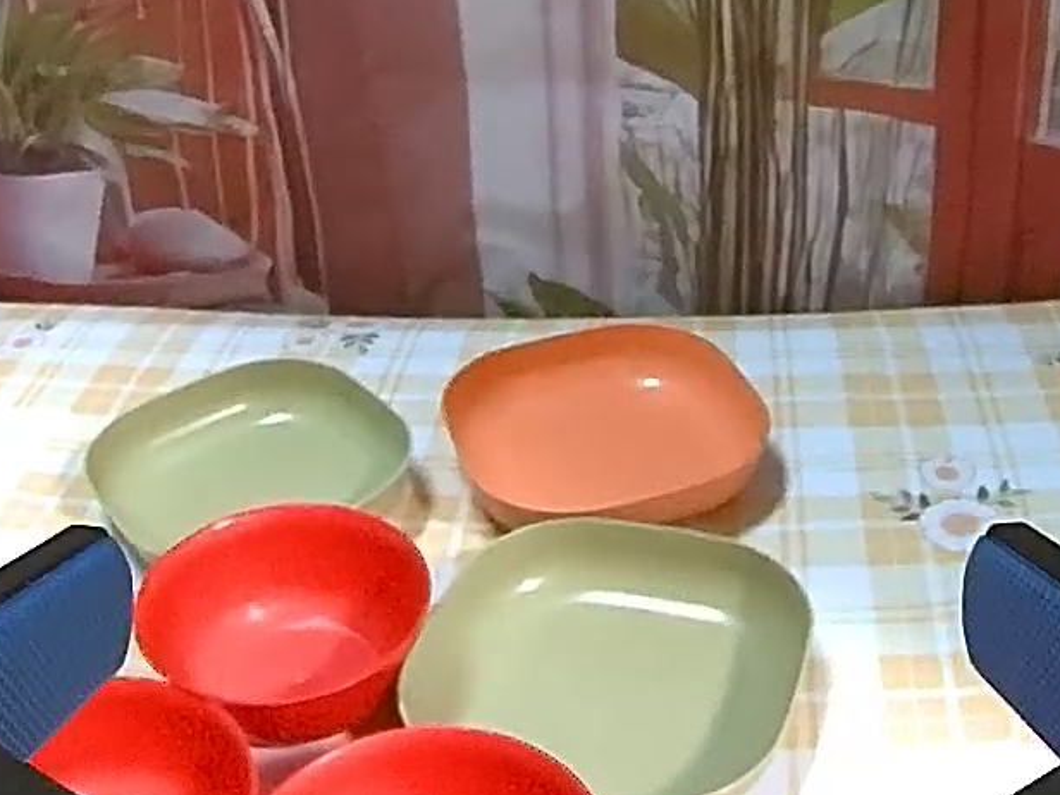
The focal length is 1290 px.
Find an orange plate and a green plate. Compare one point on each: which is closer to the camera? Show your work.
Orange plate: at (630, 424), depth: about 63.3 cm
Green plate: at (640, 649), depth: about 49.5 cm
Compare the depths: 49.5 < 63.3
Closer: green plate
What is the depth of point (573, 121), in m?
0.774
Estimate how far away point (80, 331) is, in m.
0.756
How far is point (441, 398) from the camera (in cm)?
61.8
